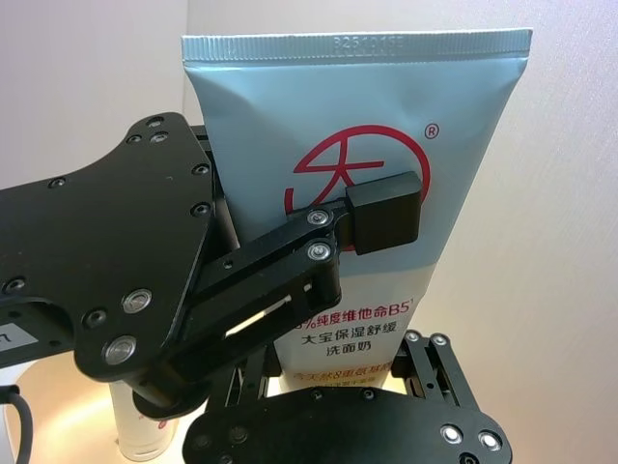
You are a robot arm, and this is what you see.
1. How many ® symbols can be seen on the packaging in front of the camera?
There is one ® symbol.
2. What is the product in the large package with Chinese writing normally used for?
It is a facial cleanser, used for washing the face.
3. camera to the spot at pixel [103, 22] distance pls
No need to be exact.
It's about 23 inches away.
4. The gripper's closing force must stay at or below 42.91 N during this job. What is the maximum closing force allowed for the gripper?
42.91 N
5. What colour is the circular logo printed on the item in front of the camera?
Red
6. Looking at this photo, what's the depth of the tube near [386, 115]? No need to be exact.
Around 3 inches.
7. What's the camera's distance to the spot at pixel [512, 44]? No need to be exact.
Approximately 3 inches.
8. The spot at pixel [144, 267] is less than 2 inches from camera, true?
No.
